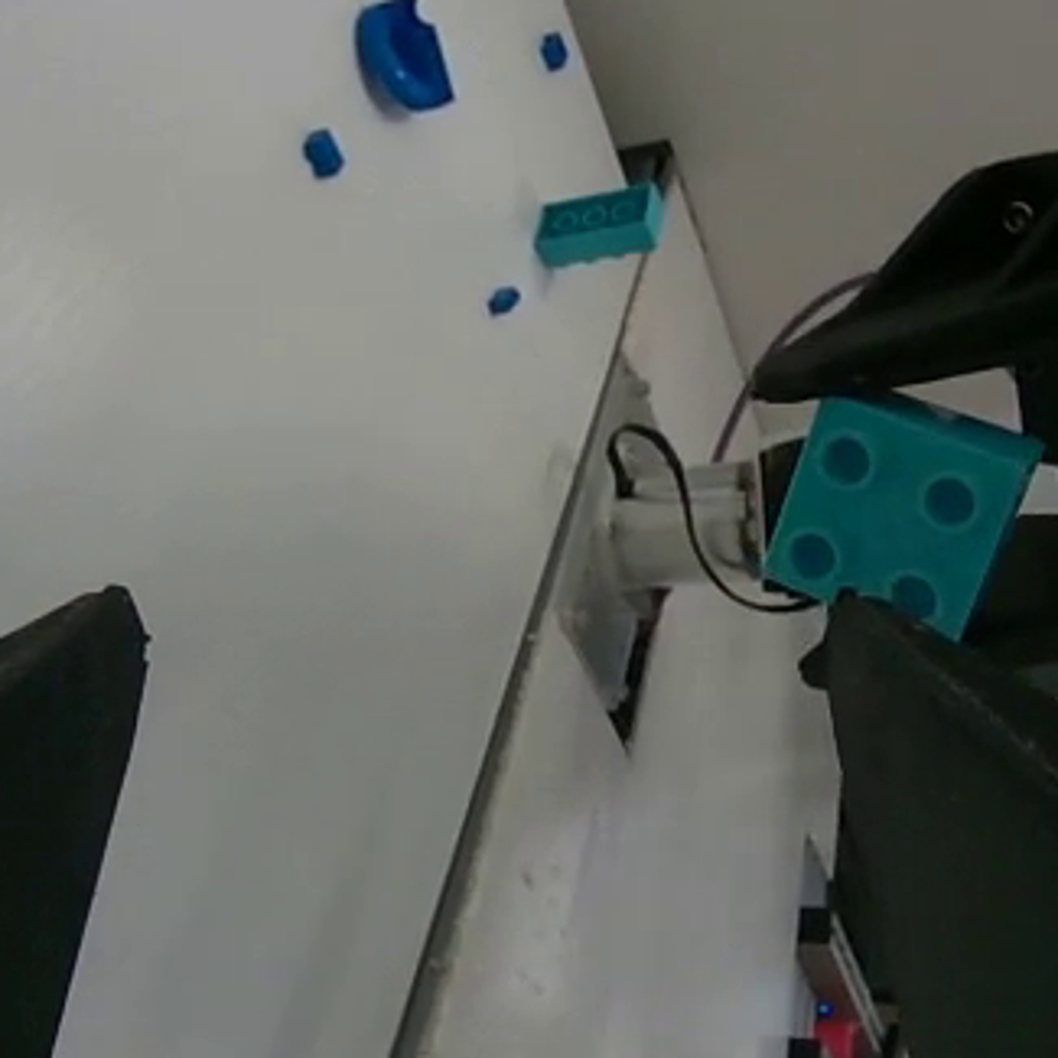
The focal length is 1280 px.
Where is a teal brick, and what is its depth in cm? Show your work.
Position in the image: (900, 509)
Edge pixels: (796, 476), (1000, 544)
Size in pixels = sqrt((1000 - 796)^2 + (544 - 476)^2) = 215 px
Real size: about 3.1 cm
Depth = focal length * real size / size in pixels = 1280 * 3.1 / 215 = 18.5 cm
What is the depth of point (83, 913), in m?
0.13
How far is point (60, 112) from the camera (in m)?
0.36
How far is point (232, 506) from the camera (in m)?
0.41
